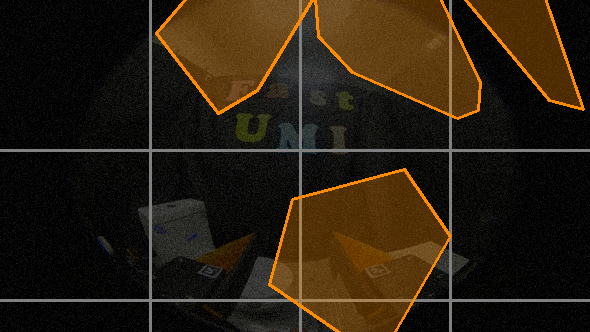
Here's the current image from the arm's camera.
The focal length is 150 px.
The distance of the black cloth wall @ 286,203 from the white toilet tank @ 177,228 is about 2.8 feet.
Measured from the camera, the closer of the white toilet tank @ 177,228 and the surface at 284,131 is the white toilet tank @ 177,228.
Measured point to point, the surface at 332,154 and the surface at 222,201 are 3.4 feet apart.
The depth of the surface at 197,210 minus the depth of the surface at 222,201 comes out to -1.9 feet.
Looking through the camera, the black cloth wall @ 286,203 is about 3.9 feet away.
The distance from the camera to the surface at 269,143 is 4.1 feet.
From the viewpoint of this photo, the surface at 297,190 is 3.9 feet away.
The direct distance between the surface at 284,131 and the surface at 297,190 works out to 1.9 feet.
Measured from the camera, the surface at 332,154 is 4.1 feet away.
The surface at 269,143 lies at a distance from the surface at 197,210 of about 2.9 feet.
